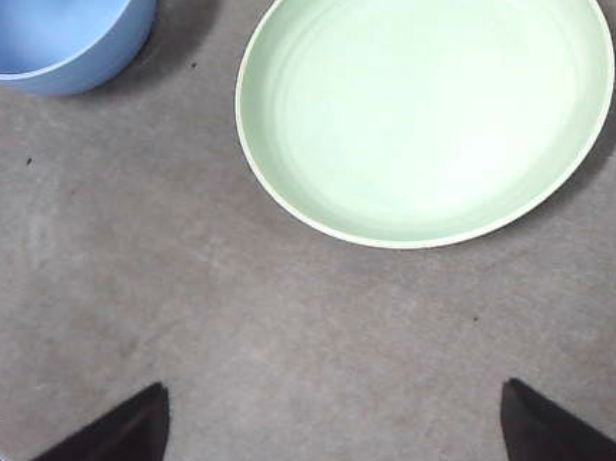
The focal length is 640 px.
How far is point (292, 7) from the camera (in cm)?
38.6
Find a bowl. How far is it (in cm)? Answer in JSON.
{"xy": [52, 7], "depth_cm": 45.0}
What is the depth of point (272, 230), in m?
0.359
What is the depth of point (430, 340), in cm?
31.8
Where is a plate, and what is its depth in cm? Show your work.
Pixel: (423, 79)
Endpoints: (235, 87), (613, 87)
Size in pixels = 613 − 235 = 378 px
Physical size ≈ 20.0 cm
Distance = focal length × physical size ÷ size in pixels = 640 × 20.0 ÷ 378 = 33.9 cm
